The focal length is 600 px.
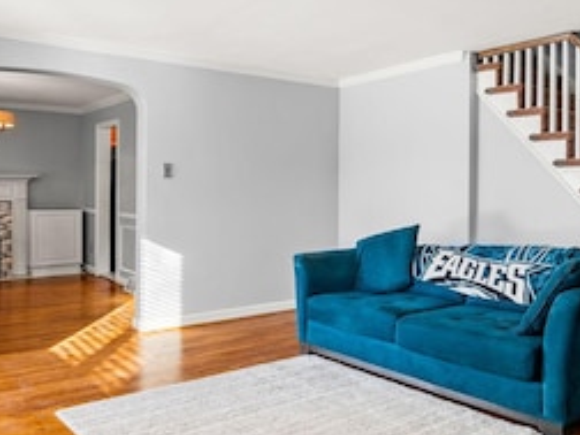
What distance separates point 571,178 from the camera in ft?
13.8

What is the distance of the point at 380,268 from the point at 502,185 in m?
1.29

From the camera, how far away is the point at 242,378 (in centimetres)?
408

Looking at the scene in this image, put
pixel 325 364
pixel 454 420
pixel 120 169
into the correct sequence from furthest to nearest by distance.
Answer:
pixel 120 169 > pixel 325 364 > pixel 454 420

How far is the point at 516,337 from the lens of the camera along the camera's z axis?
2.98 m

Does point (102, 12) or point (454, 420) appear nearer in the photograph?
point (454, 420)

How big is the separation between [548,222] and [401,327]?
171 centimetres

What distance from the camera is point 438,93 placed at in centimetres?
522

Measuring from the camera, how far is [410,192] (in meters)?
5.56

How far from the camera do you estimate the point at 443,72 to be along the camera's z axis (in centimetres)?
516

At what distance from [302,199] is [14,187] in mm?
4714

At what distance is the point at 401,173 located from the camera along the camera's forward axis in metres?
5.67

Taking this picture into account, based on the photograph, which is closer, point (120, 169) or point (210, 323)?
point (210, 323)

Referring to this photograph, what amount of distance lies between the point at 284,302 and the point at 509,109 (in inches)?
119

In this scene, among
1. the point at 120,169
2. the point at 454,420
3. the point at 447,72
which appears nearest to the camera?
the point at 454,420

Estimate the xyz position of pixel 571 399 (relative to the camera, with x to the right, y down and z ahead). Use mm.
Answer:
(1372, 880, 2740)

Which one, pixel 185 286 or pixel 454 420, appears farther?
pixel 185 286

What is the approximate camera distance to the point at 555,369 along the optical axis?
2719 millimetres

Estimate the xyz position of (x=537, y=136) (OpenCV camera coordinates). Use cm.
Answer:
(196, -64, 443)

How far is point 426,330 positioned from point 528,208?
5.90ft

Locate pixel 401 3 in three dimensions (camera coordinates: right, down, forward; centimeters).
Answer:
(75, -140, 380)

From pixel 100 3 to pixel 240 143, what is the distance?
2097 millimetres

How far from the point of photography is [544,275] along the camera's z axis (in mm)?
3628
